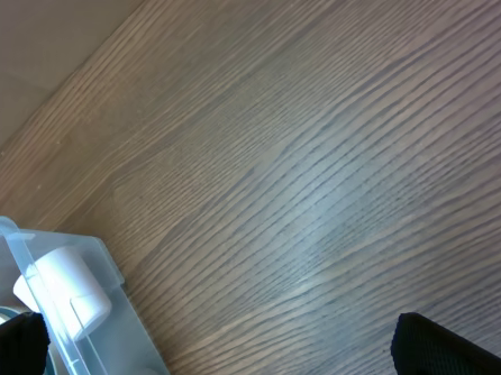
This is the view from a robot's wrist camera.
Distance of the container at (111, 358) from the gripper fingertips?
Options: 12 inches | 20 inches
12 inches

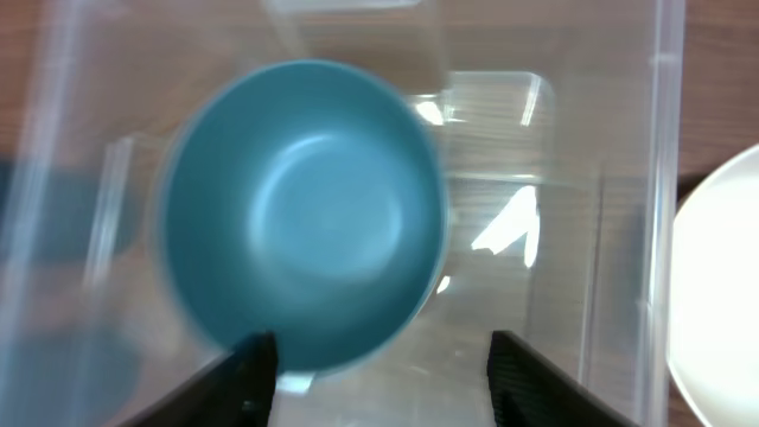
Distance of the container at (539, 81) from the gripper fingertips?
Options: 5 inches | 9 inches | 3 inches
9 inches

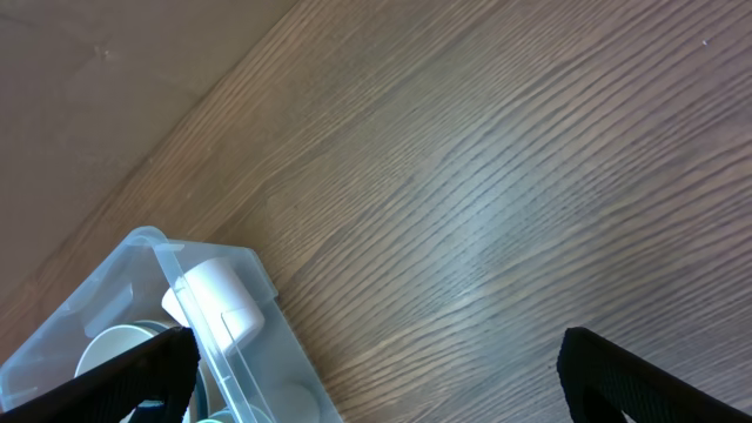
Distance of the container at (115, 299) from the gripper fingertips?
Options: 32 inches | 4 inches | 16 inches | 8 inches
16 inches

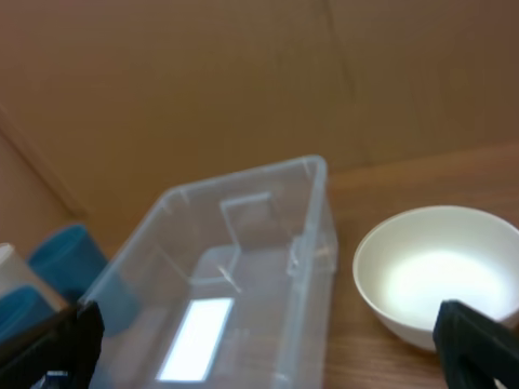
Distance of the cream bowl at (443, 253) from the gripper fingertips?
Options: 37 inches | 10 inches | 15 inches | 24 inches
15 inches

